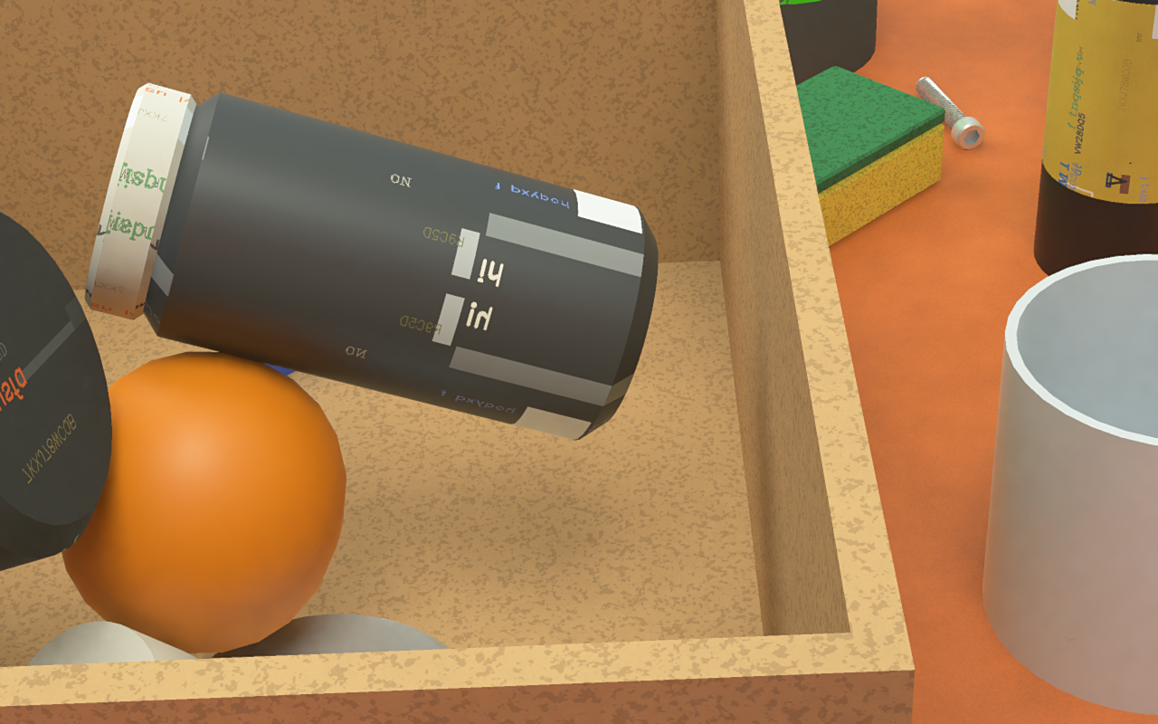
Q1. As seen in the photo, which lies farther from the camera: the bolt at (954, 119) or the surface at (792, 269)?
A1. The bolt at (954, 119)

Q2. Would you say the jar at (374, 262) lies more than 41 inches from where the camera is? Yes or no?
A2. No

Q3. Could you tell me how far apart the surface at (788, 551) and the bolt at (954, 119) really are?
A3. Around 15.3 inches

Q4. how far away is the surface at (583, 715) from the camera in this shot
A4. Around 12.7 inches

